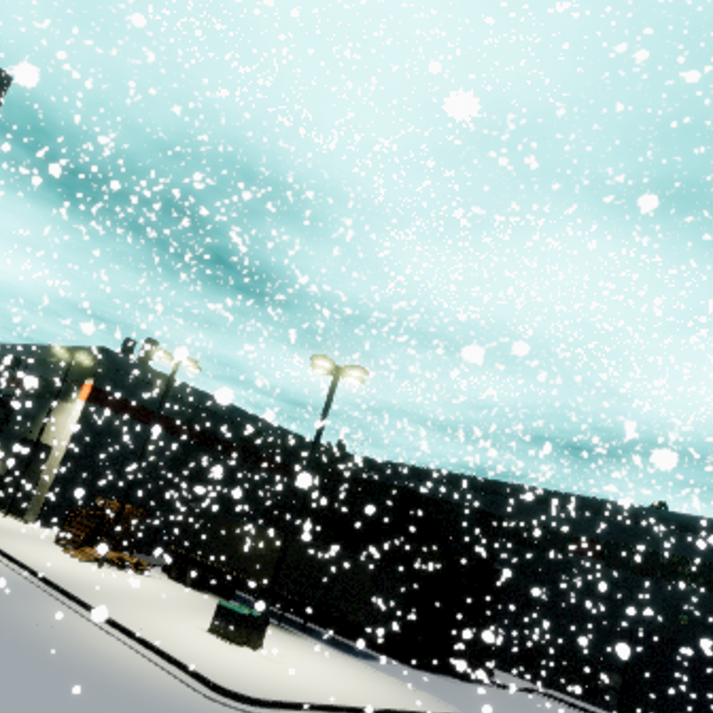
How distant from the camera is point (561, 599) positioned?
40769 millimetres

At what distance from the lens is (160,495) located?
44304 millimetres

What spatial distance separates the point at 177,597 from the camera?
2866 centimetres

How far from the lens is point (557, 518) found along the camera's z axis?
42.7 metres

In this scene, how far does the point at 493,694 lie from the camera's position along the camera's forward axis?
104 ft

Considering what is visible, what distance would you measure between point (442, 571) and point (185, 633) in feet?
51.9

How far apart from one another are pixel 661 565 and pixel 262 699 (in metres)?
28.9

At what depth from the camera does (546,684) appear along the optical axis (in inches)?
1556

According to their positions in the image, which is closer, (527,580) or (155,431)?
(155,431)

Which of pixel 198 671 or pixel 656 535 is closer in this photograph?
pixel 198 671

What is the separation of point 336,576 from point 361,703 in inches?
495

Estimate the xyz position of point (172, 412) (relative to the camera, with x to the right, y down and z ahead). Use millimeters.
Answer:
(-12281, 3721, 44784)

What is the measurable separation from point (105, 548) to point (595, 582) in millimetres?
39926

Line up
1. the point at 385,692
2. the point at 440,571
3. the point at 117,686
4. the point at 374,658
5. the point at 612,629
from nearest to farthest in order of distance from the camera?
1. the point at 117,686
2. the point at 385,692
3. the point at 374,658
4. the point at 440,571
5. the point at 612,629

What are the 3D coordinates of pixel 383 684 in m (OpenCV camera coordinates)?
(0.84, 11.21, 23.84)

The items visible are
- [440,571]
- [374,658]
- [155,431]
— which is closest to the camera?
[155,431]

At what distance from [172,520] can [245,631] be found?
79.4ft

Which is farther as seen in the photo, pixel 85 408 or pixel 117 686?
pixel 85 408

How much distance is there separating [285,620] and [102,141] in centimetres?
2852

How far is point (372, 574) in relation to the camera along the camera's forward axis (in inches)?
1215

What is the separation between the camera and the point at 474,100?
10.6ft

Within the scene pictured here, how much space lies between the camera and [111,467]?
41697 mm

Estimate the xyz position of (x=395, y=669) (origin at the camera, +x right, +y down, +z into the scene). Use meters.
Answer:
(1.62, 13.53, 30.15)
